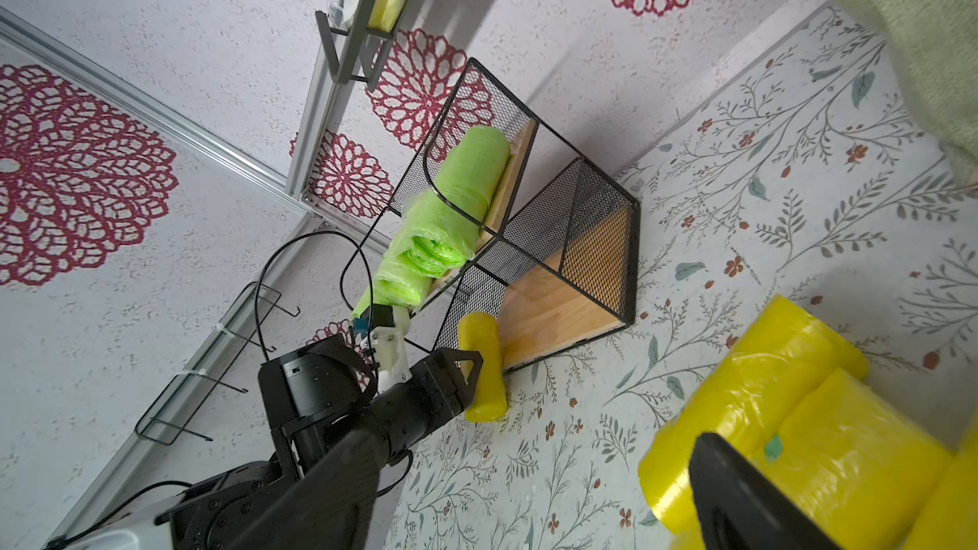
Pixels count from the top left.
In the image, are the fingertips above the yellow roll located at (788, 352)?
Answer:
no
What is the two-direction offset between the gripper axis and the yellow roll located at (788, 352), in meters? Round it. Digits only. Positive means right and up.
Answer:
[+0.13, -0.05]
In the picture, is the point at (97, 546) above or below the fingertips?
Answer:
below
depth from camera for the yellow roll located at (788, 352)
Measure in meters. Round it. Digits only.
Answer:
0.20
